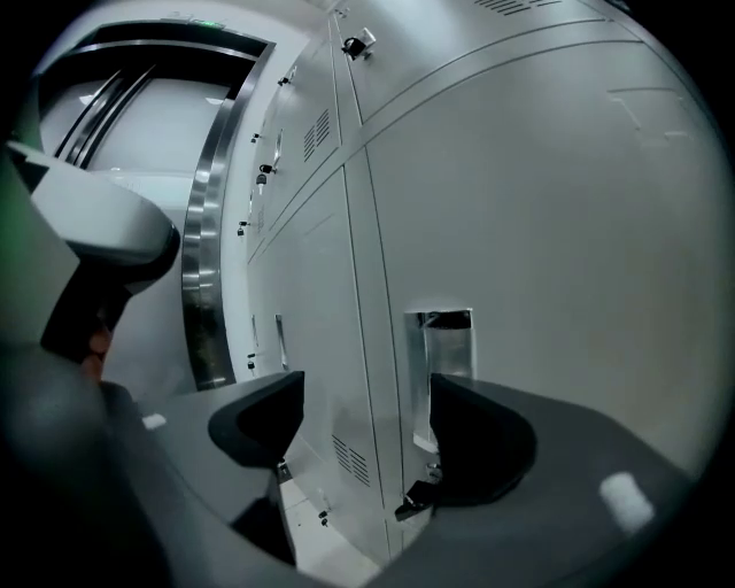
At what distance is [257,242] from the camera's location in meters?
0.408

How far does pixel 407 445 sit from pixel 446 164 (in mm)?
203

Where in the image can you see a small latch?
(416,500)

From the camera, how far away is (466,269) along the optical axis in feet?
0.273

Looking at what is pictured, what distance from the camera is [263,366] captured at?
444 mm

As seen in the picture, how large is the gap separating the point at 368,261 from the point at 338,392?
0.476 ft

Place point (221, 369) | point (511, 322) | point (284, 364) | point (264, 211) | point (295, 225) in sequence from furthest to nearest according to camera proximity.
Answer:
point (221, 369) > point (264, 211) > point (284, 364) > point (295, 225) > point (511, 322)

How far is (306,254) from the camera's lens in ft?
0.682

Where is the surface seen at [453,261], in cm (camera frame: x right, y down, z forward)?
(4.7, -1.6, 8.8)

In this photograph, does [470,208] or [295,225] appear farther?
[295,225]

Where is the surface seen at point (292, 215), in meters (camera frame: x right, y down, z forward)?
(-0.113, -0.115, 0.239)

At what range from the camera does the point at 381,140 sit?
11.5 centimetres

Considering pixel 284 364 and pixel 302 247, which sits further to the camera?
pixel 284 364

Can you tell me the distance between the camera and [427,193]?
9.5 cm

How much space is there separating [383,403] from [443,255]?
0.123 metres

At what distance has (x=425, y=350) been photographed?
0.102 metres

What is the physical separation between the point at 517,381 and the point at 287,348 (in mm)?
308

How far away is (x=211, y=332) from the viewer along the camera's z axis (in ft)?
1.484

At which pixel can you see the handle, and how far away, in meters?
[447, 346], 0.092 meters
